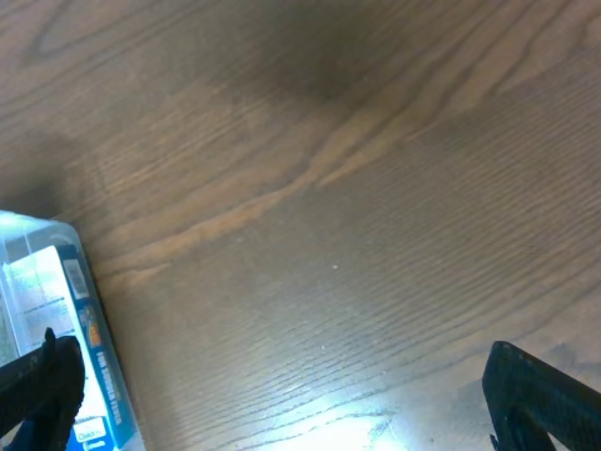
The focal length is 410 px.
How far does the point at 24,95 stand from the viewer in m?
0.370

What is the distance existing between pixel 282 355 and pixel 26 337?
0.658 feet

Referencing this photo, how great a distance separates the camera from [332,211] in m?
0.321

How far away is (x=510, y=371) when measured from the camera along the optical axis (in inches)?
3.46

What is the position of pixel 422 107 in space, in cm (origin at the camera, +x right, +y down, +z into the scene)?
(9.4, -9.1, 31.5)

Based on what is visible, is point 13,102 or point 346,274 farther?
point 13,102

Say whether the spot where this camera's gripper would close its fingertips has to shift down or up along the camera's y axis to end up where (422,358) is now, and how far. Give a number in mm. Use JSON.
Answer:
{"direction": "down", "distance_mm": 64}

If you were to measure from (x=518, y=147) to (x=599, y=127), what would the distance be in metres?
0.055

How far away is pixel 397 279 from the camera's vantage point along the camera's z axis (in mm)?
311

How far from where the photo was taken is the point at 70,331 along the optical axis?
311 millimetres

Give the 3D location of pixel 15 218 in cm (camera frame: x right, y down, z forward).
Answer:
(-23.7, -0.6, 32.5)

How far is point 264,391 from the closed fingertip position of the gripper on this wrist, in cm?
24.7

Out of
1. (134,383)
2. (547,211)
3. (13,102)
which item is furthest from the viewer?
(13,102)

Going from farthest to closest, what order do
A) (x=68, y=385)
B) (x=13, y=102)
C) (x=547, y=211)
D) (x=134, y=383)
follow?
(x=13, y=102), (x=134, y=383), (x=547, y=211), (x=68, y=385)

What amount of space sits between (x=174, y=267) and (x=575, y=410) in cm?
30.9

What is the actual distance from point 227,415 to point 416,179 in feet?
0.783

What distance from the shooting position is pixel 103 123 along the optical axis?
0.356 metres

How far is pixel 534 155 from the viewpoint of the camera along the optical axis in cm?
30.2

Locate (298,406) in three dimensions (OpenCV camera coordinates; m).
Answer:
(-0.002, 0.141, 0.316)

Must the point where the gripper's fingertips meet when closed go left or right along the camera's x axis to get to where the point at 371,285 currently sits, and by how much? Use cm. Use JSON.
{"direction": "right", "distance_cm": 5.8}

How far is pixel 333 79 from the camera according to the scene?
12.88 inches

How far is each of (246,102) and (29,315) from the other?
0.246 m

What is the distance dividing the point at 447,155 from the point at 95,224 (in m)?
0.300

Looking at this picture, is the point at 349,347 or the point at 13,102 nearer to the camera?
the point at 349,347

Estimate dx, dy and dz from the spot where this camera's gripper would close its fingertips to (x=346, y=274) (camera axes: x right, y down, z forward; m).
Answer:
(0.039, 0.004, 0.222)

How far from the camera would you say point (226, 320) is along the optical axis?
32.9 centimetres

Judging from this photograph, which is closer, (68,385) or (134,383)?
(68,385)
